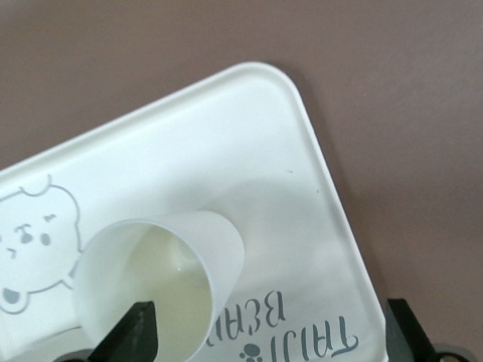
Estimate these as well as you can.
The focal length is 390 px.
Sideways direction for the cup at x=180, y=260 to reach alignment with the gripper, in image terms: right.
Vertical direction in the photo, the cup at x=180, y=260 to the tray at x=227, y=145: up.
Horizontally, the tray at x=227, y=145 falls on this side of the gripper in the photo: left
